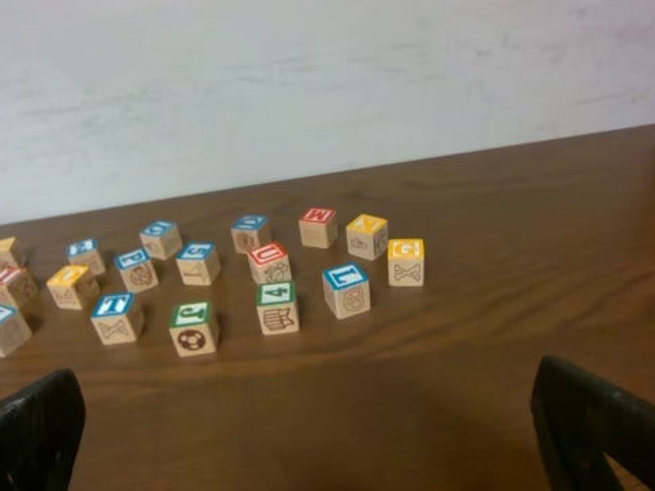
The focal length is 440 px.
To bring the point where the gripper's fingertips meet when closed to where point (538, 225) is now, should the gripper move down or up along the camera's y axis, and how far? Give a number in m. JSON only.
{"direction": "up", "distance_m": 0.054}

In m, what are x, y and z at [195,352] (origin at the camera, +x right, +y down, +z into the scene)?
(-0.104, 0.084, 0.343)

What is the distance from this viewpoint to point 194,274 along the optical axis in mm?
415

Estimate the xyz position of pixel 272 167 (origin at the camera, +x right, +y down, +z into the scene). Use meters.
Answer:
(-0.077, -0.109, 0.610)

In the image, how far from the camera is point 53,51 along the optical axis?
500 mm

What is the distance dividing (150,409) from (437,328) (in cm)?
21.9

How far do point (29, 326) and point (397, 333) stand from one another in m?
0.334

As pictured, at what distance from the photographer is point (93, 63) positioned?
51.2 cm

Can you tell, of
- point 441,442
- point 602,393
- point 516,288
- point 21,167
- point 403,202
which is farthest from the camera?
point 21,167

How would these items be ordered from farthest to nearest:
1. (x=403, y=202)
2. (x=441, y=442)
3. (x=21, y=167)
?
(x=21, y=167)
(x=403, y=202)
(x=441, y=442)

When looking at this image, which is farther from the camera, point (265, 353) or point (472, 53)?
point (472, 53)

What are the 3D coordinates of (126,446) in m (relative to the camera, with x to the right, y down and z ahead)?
(-0.131, 0.131, 0.278)

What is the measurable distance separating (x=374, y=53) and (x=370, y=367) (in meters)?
0.404

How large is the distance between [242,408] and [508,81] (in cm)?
53.2

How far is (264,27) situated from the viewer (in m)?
0.522

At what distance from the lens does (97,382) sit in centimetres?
32.7

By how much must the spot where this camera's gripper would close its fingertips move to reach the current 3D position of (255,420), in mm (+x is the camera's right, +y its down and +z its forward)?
(-41, 81, 193)

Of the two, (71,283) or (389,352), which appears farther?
(71,283)

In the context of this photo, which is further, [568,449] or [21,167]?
[21,167]

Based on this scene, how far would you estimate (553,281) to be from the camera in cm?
38.0

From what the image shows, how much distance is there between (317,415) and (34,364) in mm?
243

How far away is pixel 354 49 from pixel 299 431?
1.487 ft

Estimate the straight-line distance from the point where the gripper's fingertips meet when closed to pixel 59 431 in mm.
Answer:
47

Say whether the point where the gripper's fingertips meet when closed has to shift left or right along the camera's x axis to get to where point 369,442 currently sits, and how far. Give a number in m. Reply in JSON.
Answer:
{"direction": "right", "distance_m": 0.031}

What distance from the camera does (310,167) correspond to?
2.028 ft

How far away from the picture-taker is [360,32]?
1.773ft

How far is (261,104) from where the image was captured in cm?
56.6
